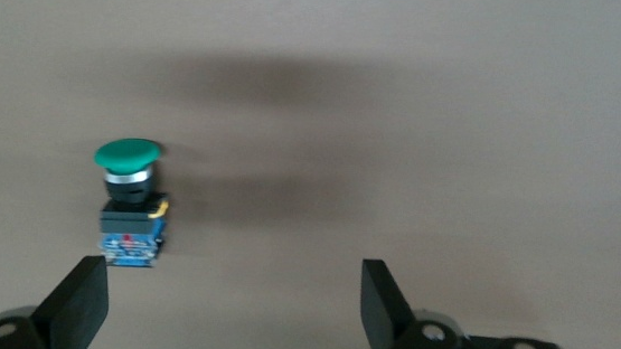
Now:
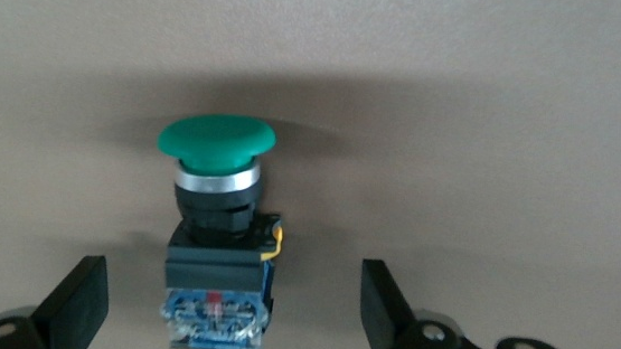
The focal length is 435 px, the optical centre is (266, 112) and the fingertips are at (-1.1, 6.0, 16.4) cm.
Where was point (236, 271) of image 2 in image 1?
[138, 224]
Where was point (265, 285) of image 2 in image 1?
[155, 231]
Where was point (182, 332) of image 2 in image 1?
[111, 257]
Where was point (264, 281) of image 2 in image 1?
[156, 228]
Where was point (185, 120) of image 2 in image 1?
[111, 143]
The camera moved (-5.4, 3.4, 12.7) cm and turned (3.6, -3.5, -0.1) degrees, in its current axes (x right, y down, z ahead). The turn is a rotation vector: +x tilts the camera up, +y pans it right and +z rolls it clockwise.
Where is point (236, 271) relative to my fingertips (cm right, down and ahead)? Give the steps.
Match in image 1: (138, 224)
Lens distortion: small
With the camera's turn undone = (138, 224) rotated by (-3.6, 3.5, 0.1) degrees = (164, 251)
Shift in x = 164 − 236 = -72 px
Pixels from centre = 164 − 266 = -102 px
Depth = (focal length × move right − pixels from centre × move ahead) ÷ shift = (435 × (-5.4) − (-102) × 12.7) ÷ (-72) = (-2349 − (-1295.4)) ÷ (-72) = -1053.6 ÷ (-72) = 14.6 cm
Right of the camera = (x − centre x) × depth ÷ focal length = (236 − 266) × 14.6 ÷ 435 = -1.0 cm
Down from the camera = (y − centre y) × depth ÷ focal length = (271 − 112) × 14.6 ÷ 435 = 5.3 cm
Offset = (right, down, depth) − fingertips = (-1.0, 5.3, 14.6) − (-1.1, 6.0, 16.4) = (0.1, -0.7, -1.8) cm
Would closing now pinch that exact spot? yes
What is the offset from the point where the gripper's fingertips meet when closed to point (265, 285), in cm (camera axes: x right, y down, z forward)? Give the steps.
Match in image 1: (155, 231)
Lens distortion: small
With the camera's turn undone = (155, 231) rotated by (-3.6, 3.5, 0.1) degrees = (181, 259)
Shift in x = 181 − 265 = -84 px
Pixels from centre = 181 − 266 = -85 px
Depth = (focal length × move right − pixels from centre × move ahead) ÷ shift = (435 × (-5.4) − (-85) × 12.7) ÷ (-84) = (-2349 − (-1079.5)) ÷ (-84) = -1269.5 ÷ (-84) = 15.1 cm
Right of the camera = (x − centre x) × depth ÷ focal length = (265 − 266) × 15.1 ÷ 435 = 0.0 cm
Down from the camera = (y − centre y) × depth ÷ focal length = (285 − 112) × 15.1 ÷ 435 = 6.0 cm
Offset = (right, down, depth) − fingertips = (0.0, 6.0, 15.1) − (-1.1, 6.0, 16.4) = (1.1, 0.0, -1.3) cm
Would closing now pinch that exact spot? yes
